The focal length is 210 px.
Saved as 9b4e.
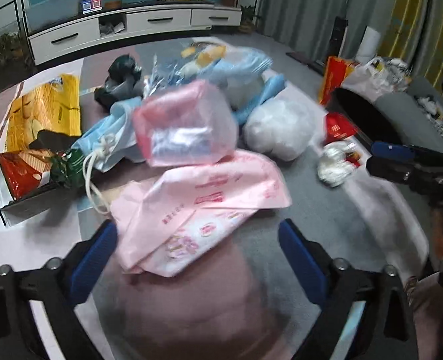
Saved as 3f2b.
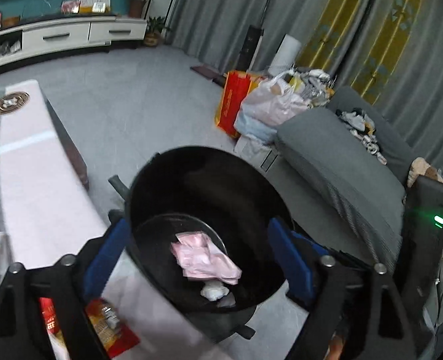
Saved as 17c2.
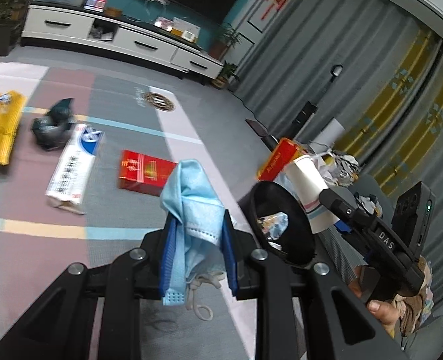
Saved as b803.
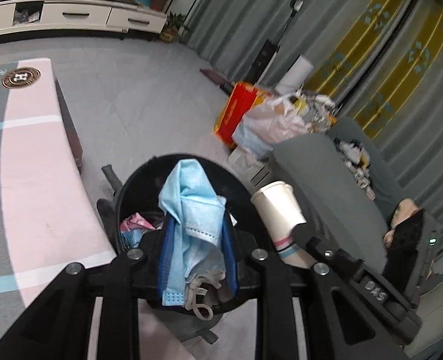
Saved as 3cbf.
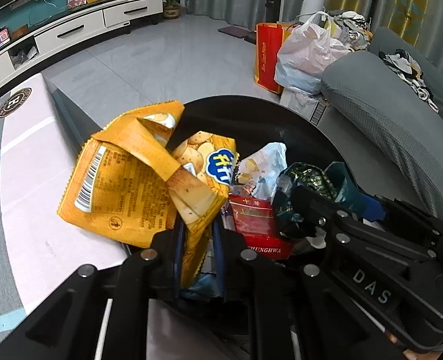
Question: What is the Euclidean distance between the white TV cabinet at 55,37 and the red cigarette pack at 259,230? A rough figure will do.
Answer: About 180 cm.

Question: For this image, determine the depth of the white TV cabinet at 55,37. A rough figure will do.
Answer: About 86 cm.

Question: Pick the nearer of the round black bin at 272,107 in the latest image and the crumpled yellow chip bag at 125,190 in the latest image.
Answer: The crumpled yellow chip bag.

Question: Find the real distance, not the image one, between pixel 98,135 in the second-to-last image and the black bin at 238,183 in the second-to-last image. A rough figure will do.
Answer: About 70 cm.

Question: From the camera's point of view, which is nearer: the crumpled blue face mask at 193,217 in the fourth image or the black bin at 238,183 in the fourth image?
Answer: The crumpled blue face mask.

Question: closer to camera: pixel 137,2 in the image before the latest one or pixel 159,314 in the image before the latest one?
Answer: Pixel 159,314 in the image before the latest one.

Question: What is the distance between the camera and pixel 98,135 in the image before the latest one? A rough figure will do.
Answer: About 73 cm.

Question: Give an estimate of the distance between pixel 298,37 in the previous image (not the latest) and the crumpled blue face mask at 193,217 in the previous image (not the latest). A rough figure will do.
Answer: About 196 cm.

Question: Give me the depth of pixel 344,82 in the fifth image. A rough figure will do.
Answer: About 43 cm.

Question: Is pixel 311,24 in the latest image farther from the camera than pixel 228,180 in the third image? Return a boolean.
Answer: False

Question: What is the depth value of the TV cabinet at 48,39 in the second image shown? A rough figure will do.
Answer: About 84 cm.

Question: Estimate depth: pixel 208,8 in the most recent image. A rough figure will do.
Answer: About 171 cm.

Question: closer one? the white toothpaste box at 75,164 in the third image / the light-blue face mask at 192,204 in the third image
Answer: The light-blue face mask.

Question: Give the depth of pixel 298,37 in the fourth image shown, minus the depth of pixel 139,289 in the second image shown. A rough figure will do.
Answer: 126 cm.

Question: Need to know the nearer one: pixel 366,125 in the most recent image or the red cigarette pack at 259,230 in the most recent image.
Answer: The red cigarette pack at 259,230 in the most recent image.

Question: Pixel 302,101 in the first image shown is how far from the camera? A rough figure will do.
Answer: About 33 cm.

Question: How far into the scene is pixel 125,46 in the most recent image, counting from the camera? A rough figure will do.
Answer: About 118 cm.

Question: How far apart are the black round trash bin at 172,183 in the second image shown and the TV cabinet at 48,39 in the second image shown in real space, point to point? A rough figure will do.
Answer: About 169 cm.

